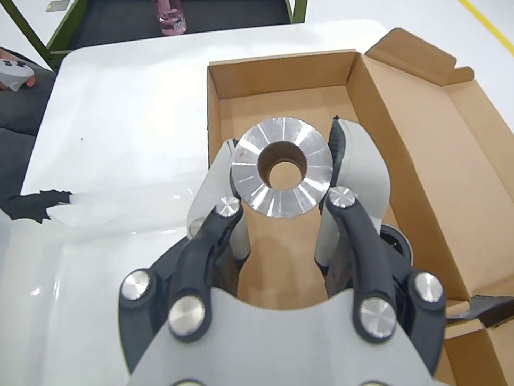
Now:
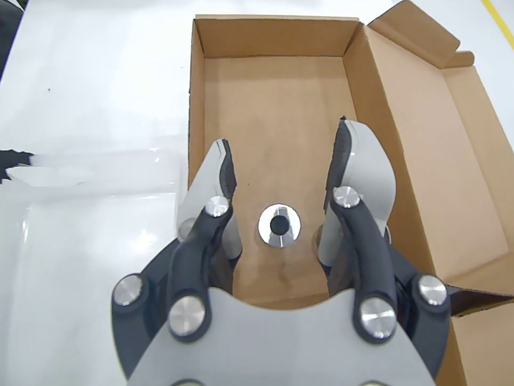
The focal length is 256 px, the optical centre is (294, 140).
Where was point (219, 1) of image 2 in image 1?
[229, 49]
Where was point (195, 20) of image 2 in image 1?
[208, 67]
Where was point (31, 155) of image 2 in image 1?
[70, 194]
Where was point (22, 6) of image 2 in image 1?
[54, 69]
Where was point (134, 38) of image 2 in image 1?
[156, 88]
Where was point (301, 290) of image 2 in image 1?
hidden
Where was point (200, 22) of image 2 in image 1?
[213, 68]
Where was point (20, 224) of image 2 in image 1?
[56, 266]
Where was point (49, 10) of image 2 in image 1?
[79, 71]
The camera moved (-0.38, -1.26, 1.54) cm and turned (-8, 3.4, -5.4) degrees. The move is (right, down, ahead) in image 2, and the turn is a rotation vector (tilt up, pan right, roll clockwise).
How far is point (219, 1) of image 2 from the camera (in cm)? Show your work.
Match in image 1: (229, 49)
Lens distortion: small
Without the rotation = (229, 49) rotated by (8, -3.4, 5.4) degrees = (219, -3)
Shift in y = -3 - 1 = -4 px, too small to triangulate
Depth by eye ~ 40.0 cm
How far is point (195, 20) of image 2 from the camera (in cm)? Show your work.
Match in image 1: (208, 67)
Lens distortion: small
Without the rotation = (208, 67) rotated by (8, -3.4, 5.4) degrees = (195, 15)
Shift in y = 15 - 20 = -5 px, too small to triangulate
Depth by eye ~ 29.8 cm
